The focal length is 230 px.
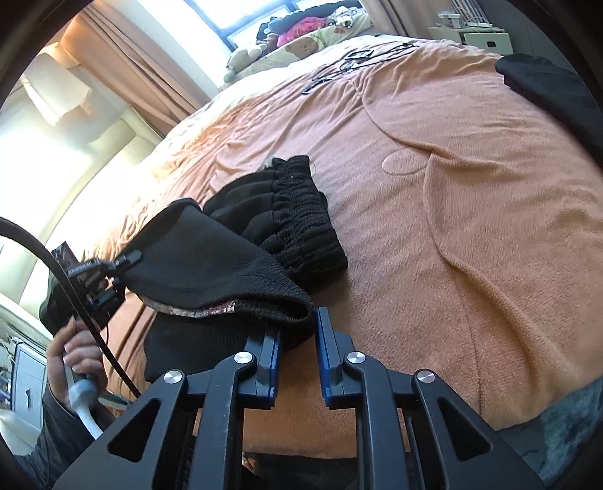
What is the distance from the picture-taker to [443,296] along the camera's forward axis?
0.419 ft

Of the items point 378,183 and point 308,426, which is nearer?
point 308,426

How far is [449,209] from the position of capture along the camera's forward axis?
155mm

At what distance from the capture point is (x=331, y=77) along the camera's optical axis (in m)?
0.489

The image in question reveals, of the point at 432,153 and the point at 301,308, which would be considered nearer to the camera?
the point at 301,308

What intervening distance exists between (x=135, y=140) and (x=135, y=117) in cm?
24.2

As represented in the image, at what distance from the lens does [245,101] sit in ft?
2.626

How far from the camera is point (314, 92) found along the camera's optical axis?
44.0cm

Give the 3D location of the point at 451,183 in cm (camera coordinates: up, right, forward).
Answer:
(6.2, 13.0, 16.5)

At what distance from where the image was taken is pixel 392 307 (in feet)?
0.470

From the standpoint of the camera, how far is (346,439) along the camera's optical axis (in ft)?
0.368

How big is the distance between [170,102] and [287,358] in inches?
77.15

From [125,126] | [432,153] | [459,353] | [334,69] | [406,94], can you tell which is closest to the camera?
[459,353]

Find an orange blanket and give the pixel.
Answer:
(470, 188)

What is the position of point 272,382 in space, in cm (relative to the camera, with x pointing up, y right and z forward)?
(-4.4, -0.9, 7.4)

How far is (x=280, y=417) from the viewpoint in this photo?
0.141 m

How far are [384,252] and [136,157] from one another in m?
1.932

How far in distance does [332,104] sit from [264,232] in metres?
0.352
